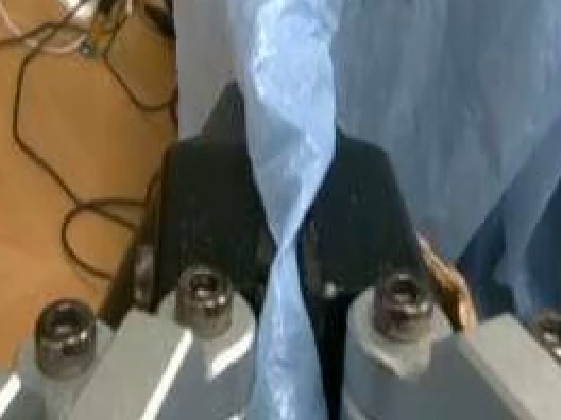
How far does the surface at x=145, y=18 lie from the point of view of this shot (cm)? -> 140.9 cm
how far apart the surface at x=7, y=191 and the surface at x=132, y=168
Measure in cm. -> 22.7 cm
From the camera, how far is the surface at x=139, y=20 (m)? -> 1.394 m
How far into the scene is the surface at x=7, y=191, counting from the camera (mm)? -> 1065 mm
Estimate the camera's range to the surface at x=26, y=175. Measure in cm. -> 109.6 cm
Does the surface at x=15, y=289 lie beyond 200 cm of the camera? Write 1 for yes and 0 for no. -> 0
